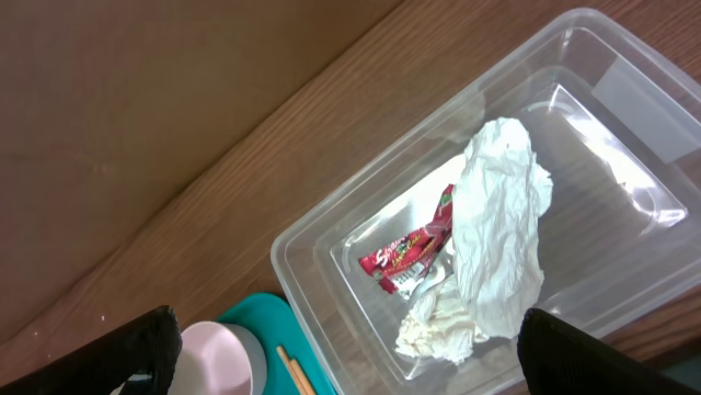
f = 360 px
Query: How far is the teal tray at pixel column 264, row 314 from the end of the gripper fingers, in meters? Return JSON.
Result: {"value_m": 0.363}
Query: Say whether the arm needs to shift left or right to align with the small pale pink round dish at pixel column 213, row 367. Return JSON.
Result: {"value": "left"}
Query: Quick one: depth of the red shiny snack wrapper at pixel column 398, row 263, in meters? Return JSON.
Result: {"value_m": 0.332}
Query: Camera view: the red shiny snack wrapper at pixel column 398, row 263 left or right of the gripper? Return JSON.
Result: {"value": "right"}
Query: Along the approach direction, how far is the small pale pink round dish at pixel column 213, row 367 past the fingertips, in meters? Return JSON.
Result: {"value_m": 0.207}
